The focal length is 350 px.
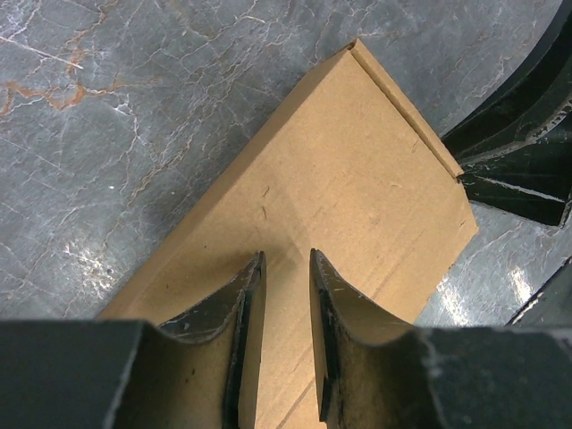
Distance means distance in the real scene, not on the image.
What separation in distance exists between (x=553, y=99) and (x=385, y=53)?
4.37 inches

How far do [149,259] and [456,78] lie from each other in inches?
9.21

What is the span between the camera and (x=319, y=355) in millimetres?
100

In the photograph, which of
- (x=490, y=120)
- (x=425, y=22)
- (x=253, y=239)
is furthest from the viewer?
(x=425, y=22)

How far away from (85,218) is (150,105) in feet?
0.212

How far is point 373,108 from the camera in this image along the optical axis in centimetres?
16.3

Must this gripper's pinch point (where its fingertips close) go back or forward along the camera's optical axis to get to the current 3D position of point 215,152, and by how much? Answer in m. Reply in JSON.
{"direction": "forward", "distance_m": 0.040}

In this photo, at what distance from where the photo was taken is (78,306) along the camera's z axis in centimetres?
17.1

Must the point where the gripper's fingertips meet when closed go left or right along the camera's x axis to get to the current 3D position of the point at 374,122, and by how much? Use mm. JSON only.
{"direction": "right", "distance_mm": 41}

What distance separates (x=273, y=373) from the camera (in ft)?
0.513

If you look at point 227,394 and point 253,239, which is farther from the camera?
point 253,239

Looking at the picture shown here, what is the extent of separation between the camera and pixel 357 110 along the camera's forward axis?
16.0 cm

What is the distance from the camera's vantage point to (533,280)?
29.7 centimetres

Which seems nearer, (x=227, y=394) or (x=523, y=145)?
(x=227, y=394)

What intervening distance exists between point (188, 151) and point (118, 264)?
68 millimetres

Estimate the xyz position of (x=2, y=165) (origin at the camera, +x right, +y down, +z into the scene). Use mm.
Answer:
(-130, -22, 155)

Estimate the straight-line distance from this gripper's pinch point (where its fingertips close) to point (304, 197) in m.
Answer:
0.029

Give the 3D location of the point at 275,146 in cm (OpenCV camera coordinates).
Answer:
(-0.7, -2.9, 14.7)

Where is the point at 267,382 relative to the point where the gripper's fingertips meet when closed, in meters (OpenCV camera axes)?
(-0.008, 0.055, 0.007)

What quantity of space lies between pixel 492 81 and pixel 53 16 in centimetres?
27.8

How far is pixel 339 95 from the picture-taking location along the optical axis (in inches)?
6.14

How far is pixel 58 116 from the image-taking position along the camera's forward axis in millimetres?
162

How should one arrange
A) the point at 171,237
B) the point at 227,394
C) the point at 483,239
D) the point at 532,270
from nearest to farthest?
the point at 227,394 → the point at 171,237 → the point at 483,239 → the point at 532,270

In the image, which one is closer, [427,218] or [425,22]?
[427,218]

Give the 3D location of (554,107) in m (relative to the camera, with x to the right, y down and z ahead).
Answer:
(0.106, -0.043, 0.139)

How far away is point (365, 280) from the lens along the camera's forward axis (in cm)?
17.0

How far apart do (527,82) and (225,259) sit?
170mm
